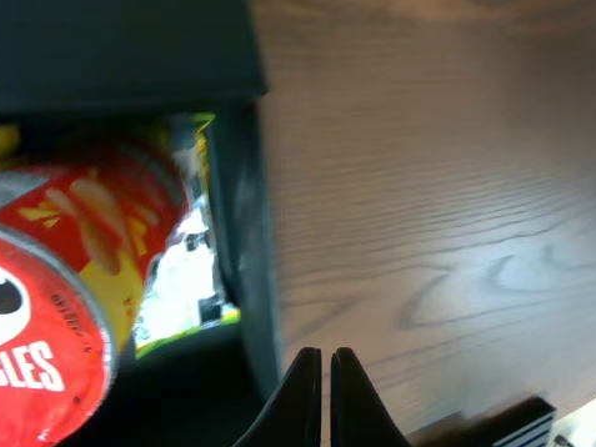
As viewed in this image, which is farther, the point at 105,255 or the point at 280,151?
the point at 280,151

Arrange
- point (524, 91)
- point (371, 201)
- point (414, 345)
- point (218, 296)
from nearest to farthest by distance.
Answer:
point (218, 296) < point (371, 201) < point (524, 91) < point (414, 345)

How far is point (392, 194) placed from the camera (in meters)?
0.273

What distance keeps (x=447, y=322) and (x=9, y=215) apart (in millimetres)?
325

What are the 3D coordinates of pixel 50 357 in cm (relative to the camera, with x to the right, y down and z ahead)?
(-6.0, 3.3, 10.3)

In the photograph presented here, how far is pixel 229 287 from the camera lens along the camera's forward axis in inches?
9.04

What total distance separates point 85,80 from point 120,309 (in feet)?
0.210

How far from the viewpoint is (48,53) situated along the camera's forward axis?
0.374 ft

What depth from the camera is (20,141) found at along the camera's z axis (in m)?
0.172

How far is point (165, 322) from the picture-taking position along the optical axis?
0.220m

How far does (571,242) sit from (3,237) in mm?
445

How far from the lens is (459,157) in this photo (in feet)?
0.941

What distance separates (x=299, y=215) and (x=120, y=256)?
142 millimetres

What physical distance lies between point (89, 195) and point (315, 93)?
5.68 inches

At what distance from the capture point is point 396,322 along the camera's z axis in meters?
0.315

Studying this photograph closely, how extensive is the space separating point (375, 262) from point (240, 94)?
0.603 ft

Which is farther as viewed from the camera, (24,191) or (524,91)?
(524,91)

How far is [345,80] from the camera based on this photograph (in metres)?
0.232

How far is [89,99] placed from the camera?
4.60 inches

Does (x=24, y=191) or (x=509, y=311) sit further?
(x=509, y=311)

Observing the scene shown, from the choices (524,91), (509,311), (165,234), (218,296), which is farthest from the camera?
(509,311)

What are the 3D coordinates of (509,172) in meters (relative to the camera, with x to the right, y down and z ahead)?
(0.169, -0.041, 0.313)

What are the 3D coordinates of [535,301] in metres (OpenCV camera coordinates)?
(0.237, 0.078, 0.388)
